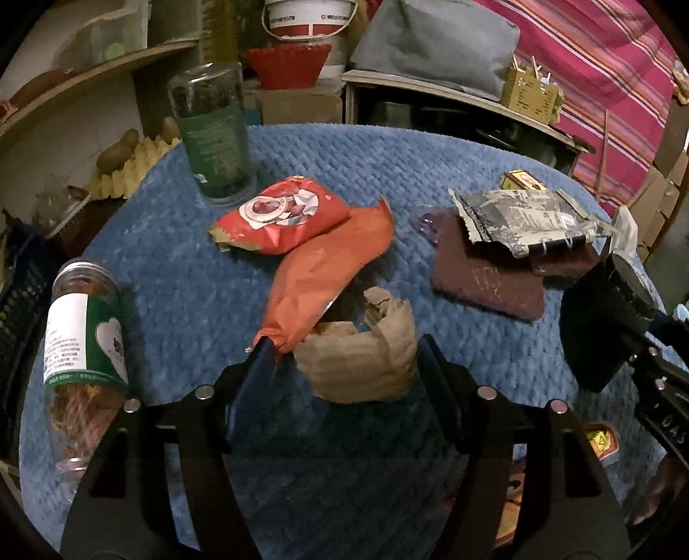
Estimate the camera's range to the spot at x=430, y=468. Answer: 0.098 m
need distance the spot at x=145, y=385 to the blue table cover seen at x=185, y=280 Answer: 0.079 m
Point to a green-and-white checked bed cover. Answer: There isn't a green-and-white checked bed cover in this view.
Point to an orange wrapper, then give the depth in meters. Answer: x=322, y=280, 0.137 m
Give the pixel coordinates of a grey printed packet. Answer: x=517, y=219
